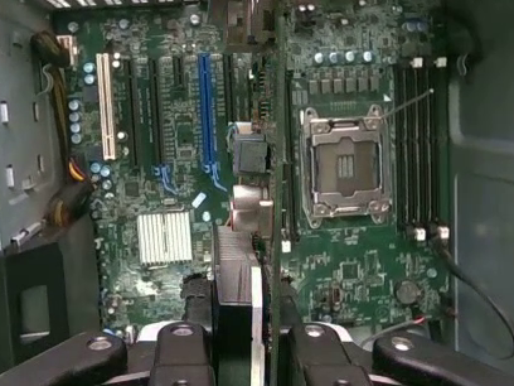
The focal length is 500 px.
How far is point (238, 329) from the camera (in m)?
0.121
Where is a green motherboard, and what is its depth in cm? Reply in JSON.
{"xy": [352, 58], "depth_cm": 41.2}
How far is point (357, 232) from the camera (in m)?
0.430
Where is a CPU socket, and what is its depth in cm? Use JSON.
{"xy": [343, 150], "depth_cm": 42.2}
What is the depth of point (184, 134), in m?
0.418
